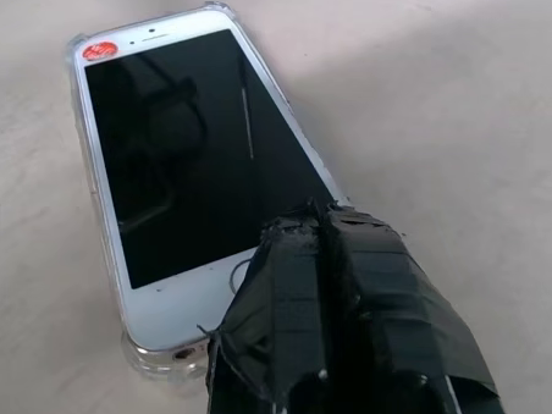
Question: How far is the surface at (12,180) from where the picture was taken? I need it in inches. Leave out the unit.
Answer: 5.2

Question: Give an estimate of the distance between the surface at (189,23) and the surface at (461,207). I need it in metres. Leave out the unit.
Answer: 0.105

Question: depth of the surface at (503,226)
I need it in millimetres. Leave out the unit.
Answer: 119

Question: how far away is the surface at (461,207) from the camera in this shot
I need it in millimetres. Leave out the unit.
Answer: 123

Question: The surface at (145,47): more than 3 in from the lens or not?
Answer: Yes

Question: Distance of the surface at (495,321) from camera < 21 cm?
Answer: Yes

